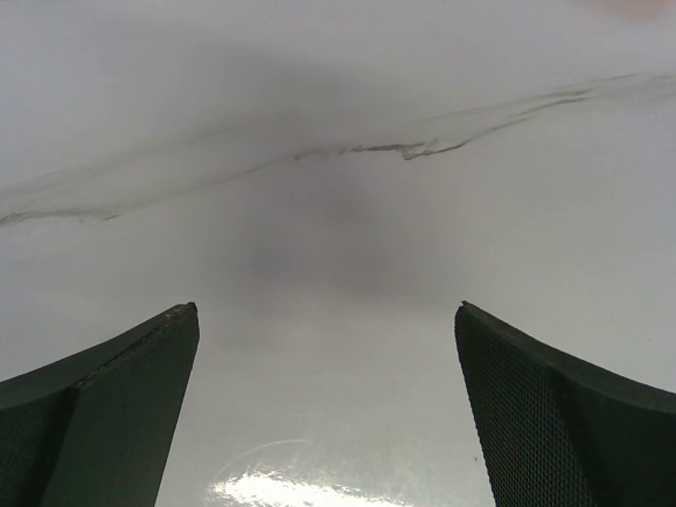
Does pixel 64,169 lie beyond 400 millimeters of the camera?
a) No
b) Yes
a
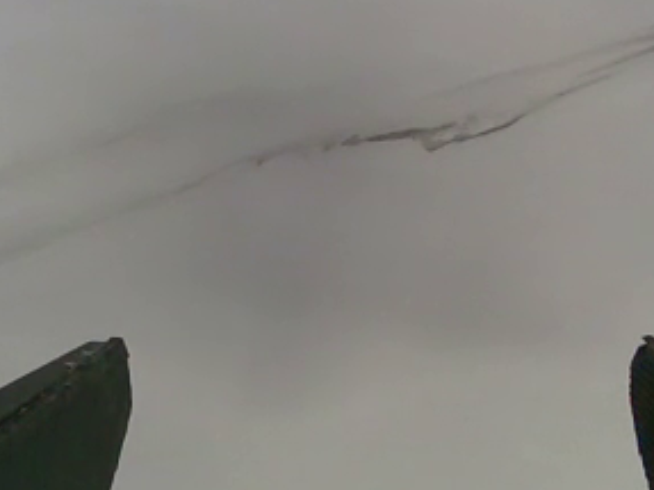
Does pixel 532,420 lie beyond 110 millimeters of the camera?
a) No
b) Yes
b
